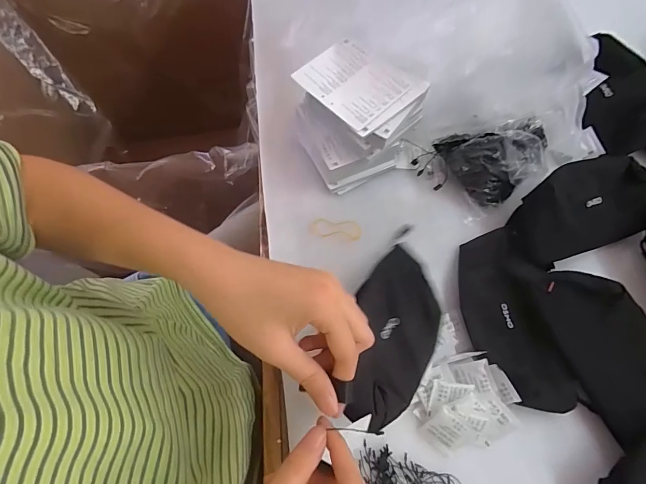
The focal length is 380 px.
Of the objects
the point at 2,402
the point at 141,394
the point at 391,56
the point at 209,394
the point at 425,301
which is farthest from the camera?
the point at 391,56

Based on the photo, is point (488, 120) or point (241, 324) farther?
point (488, 120)

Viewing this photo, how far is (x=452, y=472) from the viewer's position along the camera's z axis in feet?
1.185

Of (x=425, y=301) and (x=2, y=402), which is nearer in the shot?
(x=2, y=402)

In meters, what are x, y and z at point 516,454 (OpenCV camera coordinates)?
(0.187, 0.205, 0.367)

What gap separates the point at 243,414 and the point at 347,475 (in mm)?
174

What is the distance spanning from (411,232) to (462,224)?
0.214 feet

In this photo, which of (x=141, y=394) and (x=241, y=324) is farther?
(x=141, y=394)

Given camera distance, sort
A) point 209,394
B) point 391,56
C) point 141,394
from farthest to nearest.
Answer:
1. point 391,56
2. point 209,394
3. point 141,394

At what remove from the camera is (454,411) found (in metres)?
0.359

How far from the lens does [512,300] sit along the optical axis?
0.410 m

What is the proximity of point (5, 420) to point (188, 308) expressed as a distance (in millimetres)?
244

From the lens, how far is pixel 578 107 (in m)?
0.452

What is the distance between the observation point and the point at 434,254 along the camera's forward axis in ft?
1.436

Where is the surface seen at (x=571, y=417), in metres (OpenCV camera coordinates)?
(0.243, 0.172, 0.373)

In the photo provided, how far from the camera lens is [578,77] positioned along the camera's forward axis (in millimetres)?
431

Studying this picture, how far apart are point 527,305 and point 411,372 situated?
0.162 m

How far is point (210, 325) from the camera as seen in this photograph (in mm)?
440

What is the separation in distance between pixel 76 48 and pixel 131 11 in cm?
19.7

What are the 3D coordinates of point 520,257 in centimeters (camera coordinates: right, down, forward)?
(21.8, 1.7, 41.8)

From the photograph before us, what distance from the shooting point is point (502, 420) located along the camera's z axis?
0.363 meters

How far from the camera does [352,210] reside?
0.450m

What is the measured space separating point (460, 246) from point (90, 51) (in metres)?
1.047
